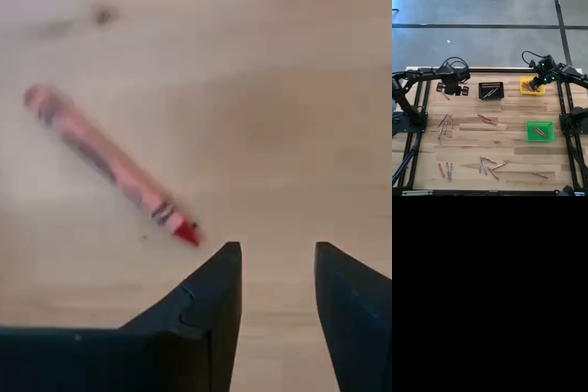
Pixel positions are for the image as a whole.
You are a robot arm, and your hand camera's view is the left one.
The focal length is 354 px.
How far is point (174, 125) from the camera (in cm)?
14.3
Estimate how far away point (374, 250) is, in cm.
15.2
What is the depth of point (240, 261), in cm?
9.1
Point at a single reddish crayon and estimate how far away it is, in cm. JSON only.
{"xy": [111, 167], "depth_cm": 15.2}
